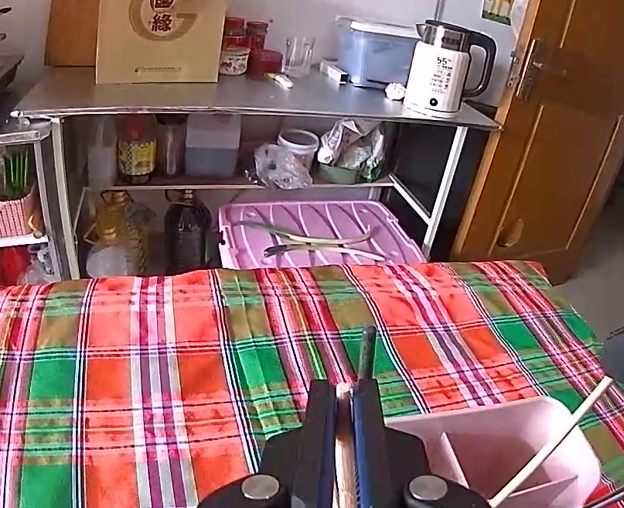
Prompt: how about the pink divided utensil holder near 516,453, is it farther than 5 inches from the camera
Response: yes

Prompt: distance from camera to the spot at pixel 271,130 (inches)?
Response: The camera is 58.7 inches from the spot at pixel 271,130.

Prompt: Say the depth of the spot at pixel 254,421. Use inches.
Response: Estimated at 14.5 inches.

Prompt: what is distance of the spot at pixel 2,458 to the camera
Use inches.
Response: Roughly 11.4 inches from the viewpoint.

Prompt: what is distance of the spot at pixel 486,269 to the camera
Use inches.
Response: 24.5 inches or so.

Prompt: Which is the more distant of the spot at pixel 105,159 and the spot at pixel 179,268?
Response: The spot at pixel 179,268 is more distant.

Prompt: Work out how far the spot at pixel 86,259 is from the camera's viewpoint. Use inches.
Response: Looks like 50.1 inches.

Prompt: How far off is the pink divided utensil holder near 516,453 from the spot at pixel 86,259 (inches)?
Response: About 50.6 inches.

